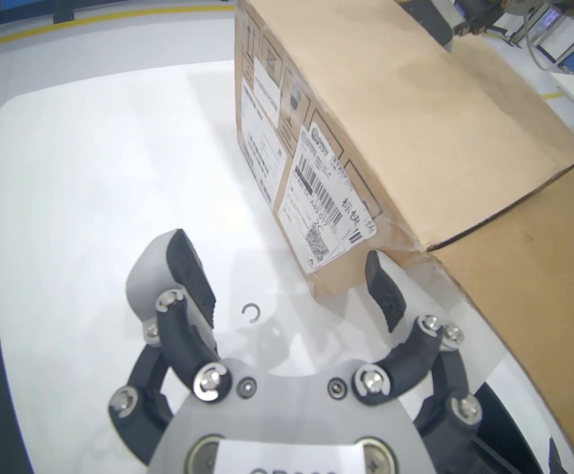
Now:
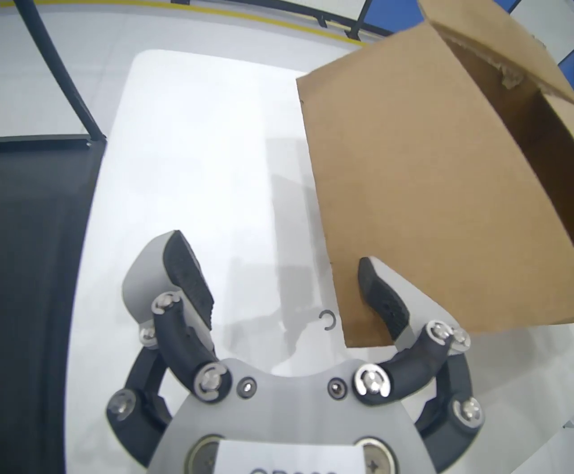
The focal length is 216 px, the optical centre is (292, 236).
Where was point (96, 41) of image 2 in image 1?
out of view
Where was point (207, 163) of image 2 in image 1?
[91, 200]
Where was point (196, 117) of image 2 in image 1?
[69, 155]
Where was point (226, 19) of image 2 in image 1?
[117, 22]
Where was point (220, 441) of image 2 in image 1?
on the gripper
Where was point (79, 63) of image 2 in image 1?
out of view
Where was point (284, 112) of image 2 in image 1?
[165, 119]
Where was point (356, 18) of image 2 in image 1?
out of view
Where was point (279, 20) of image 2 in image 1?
[175, 7]
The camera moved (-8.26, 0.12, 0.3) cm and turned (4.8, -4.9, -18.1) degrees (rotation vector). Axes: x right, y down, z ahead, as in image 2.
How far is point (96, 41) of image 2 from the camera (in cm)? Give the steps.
Match in image 1: out of view, so can't triangulate
Depth ≈ 111.8 cm
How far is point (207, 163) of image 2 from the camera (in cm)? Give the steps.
Match in image 1: (91, 200)
Lens distortion: too large to triangulate
Depth ≈ 24.2 cm
